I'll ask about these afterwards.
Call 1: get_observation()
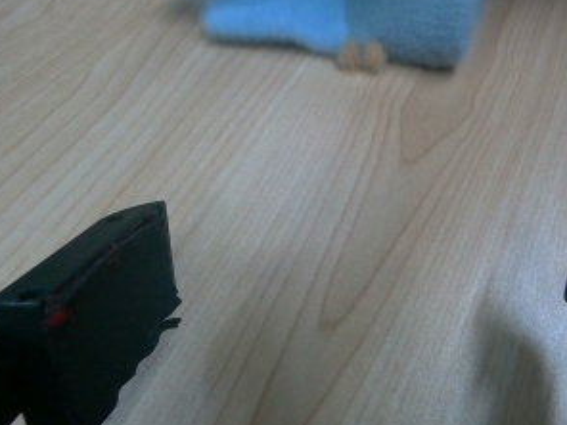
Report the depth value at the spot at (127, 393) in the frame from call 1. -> Somewhere near 10.9cm.
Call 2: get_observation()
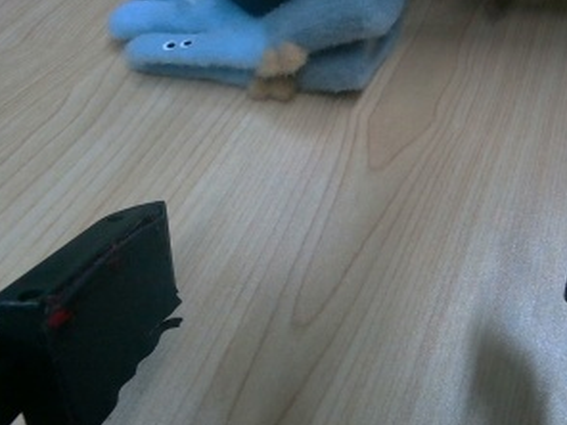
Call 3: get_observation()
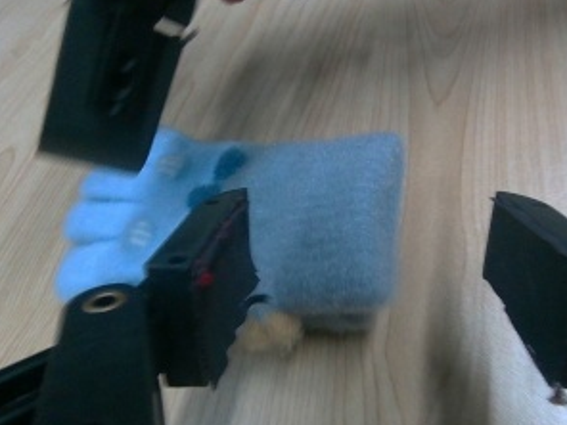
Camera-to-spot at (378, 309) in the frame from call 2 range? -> Estimated at 11.4cm.
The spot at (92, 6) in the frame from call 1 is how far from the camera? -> Maybe 19.8cm.
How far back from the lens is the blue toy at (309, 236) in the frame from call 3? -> Around 13.0cm.
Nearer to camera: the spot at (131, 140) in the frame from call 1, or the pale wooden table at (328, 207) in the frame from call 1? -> The pale wooden table at (328, 207) in the frame from call 1 is in front.
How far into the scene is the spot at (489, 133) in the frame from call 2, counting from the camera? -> Around 14.2cm.
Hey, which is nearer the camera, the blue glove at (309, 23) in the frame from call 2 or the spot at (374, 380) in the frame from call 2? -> The spot at (374, 380) in the frame from call 2 is closer to the camera.
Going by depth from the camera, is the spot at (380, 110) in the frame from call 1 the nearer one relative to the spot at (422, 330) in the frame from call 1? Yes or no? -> no
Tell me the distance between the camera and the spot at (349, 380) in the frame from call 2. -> Maybe 10.6cm.
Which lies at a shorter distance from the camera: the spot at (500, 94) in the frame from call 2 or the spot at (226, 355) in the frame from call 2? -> The closer one is the spot at (226, 355) in the frame from call 2.
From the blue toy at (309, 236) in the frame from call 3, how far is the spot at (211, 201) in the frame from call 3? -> Around 4.2cm.
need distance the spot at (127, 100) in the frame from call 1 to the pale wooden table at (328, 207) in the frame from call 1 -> approx 9.0cm
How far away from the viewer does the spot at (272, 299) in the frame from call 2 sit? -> 12.0cm, roughly.
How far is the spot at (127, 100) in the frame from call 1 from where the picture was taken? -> 16.3cm from the camera.
